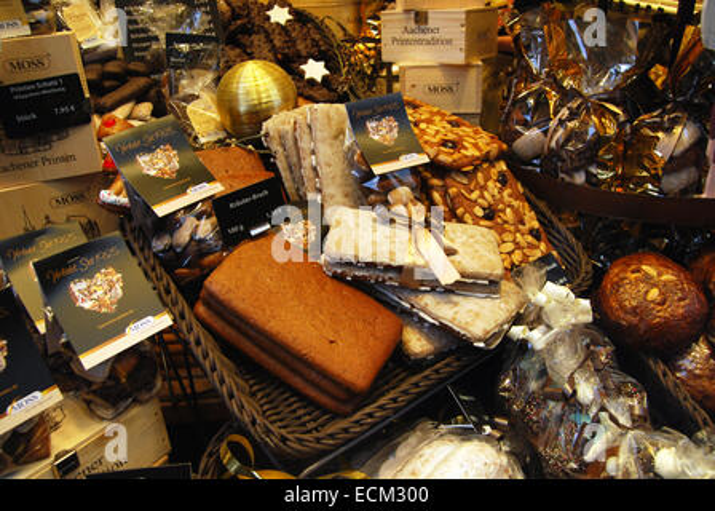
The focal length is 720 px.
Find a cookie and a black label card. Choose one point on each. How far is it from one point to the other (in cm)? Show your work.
Cookie: pixel (492, 208), depth ≈ 81.0 cm
Black label card: pixel (101, 299), depth ≈ 63.3 cm
Gap in the image plane ≈ 38.9 cm
Depth gap = 81.0 - 63.3 = 17.7 cm
Total distance = sqrt(gap in the image plane^2 + depth gap^2) = sqrt(38.9^2 + 17.7^2) = 42.7 cm
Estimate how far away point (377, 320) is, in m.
0.692
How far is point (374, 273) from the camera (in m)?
0.700
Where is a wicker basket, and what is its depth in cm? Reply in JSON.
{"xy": [291, 408], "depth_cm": 67.9}
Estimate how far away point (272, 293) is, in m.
0.692
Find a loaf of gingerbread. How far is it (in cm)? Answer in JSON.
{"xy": [299, 323], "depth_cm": 67.3}
